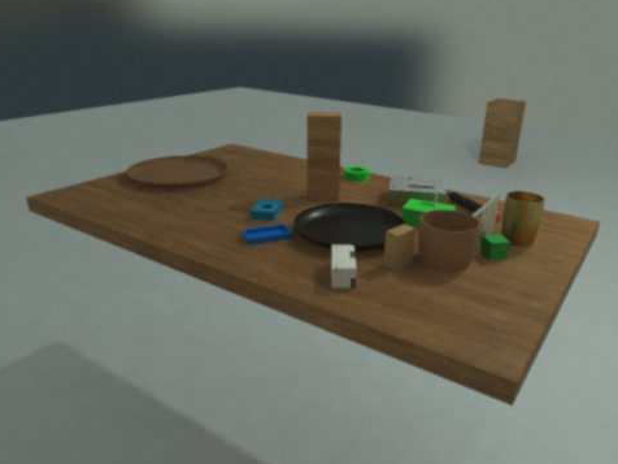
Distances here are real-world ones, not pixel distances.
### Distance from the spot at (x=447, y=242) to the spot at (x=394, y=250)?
0.075 meters

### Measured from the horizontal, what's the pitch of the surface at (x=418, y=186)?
2°

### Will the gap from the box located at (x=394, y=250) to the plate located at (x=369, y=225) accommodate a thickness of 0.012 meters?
yes

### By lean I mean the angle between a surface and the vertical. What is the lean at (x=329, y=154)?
0°

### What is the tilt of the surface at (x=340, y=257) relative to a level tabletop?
0°

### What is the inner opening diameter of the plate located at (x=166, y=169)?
0.205 meters

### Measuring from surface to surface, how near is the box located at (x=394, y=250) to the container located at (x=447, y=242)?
0.009 meters

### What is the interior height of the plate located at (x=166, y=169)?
0.014 meters

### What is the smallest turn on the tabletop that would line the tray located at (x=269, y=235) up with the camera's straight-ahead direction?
68°

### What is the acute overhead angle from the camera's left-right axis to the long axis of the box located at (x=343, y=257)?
88°

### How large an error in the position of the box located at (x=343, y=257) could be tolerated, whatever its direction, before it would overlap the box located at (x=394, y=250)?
0.044 meters

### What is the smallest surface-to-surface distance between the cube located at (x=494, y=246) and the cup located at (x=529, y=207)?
0.037 meters

